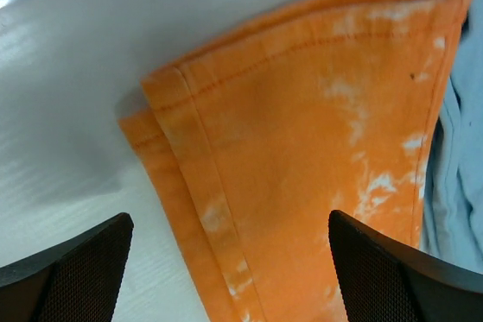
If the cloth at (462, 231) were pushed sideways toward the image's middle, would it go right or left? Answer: left
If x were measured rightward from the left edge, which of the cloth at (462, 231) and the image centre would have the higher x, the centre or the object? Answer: the object
